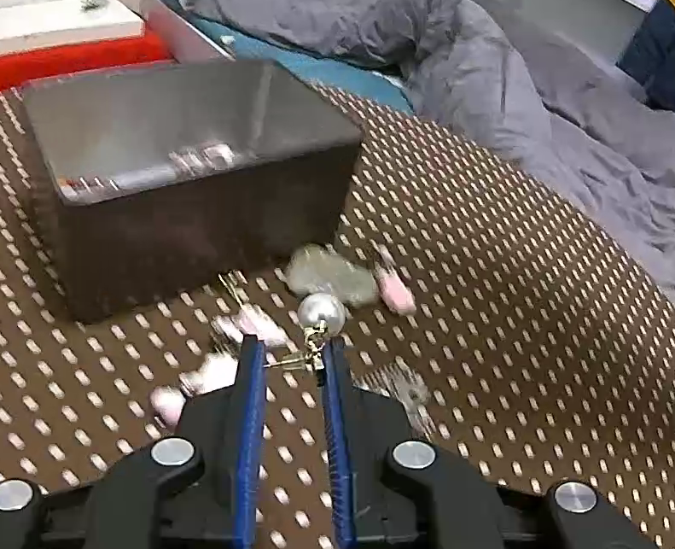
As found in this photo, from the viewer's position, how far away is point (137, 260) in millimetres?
195

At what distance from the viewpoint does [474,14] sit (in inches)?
38.47

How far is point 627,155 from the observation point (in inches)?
38.86

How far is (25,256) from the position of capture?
8.55 inches

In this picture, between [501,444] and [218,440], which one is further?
[501,444]

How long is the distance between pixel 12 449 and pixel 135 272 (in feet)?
0.282

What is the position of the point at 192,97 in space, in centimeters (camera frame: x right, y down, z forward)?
(-7.7, -9.4, 26.4)

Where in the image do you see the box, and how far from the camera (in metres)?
(197,217), 0.200 metres

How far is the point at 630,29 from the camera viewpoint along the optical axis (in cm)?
139.2

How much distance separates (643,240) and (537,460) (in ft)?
2.240

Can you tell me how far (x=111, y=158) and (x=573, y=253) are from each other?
29.7 cm

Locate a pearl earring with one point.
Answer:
[318, 312]

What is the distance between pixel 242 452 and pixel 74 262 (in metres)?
0.127

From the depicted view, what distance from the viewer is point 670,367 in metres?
0.270

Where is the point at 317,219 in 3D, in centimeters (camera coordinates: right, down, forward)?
(-1.0, -2.6, 25.2)

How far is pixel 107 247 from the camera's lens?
181 mm

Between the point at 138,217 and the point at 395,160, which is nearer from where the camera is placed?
the point at 138,217

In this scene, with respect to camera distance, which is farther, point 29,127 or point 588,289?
point 588,289

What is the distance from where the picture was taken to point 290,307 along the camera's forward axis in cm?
24.1
